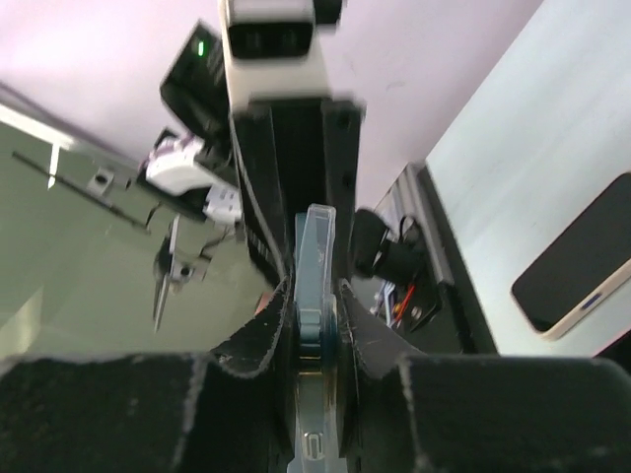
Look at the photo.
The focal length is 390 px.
Is the camera closer to the spot at pixel x=469, y=28 than to the spot at pixel x=611, y=299? Return a boolean. False
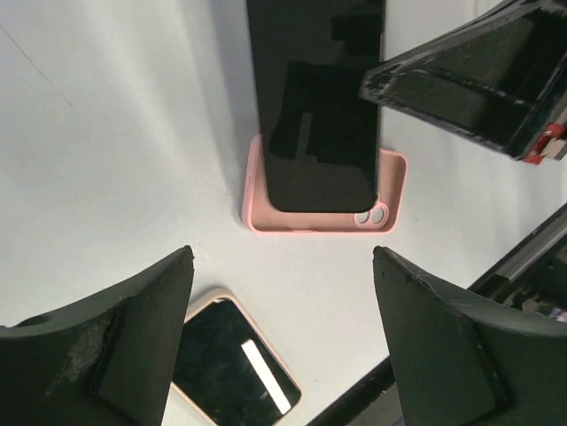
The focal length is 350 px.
Is the camera closer to the spot at pixel x=230, y=390 than to the spot at pixel x=81, y=235? Return a boolean. False
